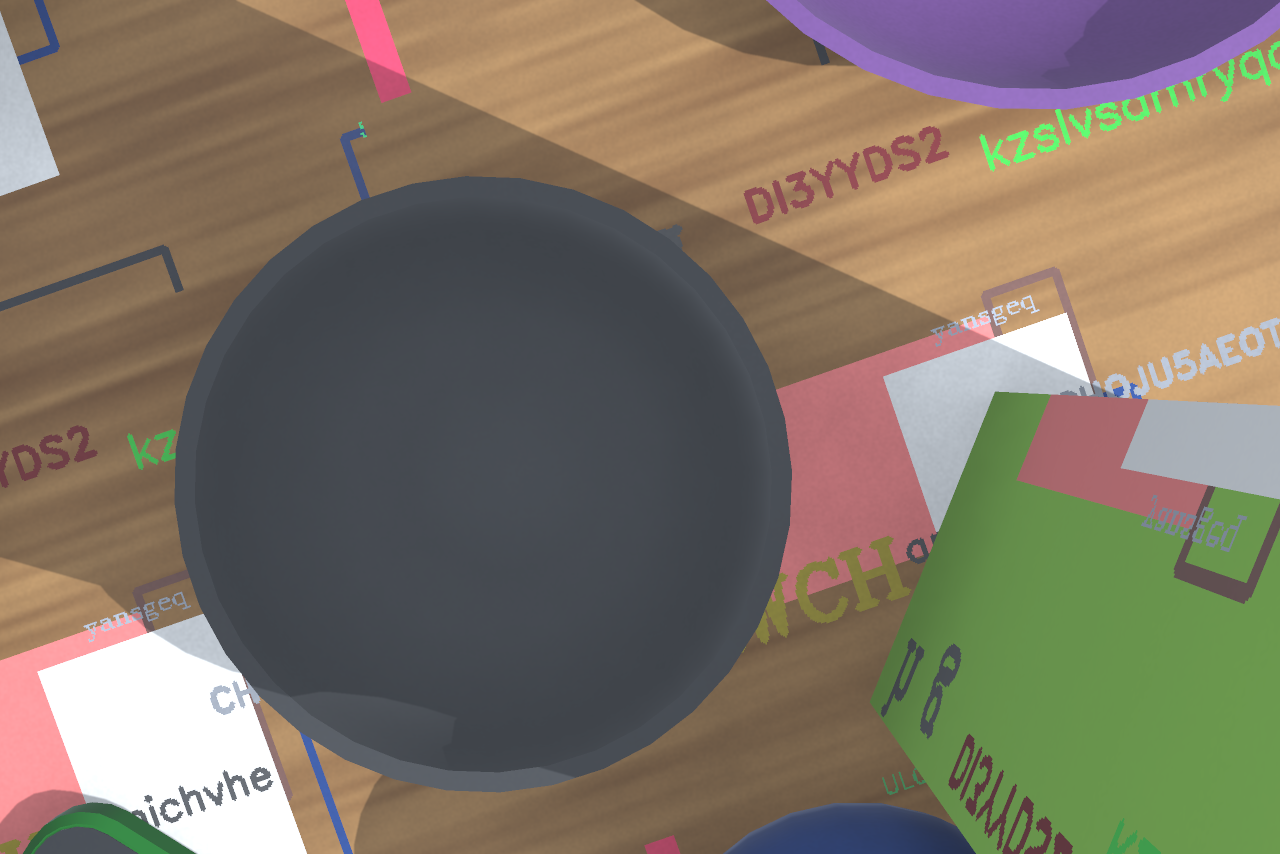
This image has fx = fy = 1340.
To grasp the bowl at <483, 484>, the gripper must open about 9.0 cm.
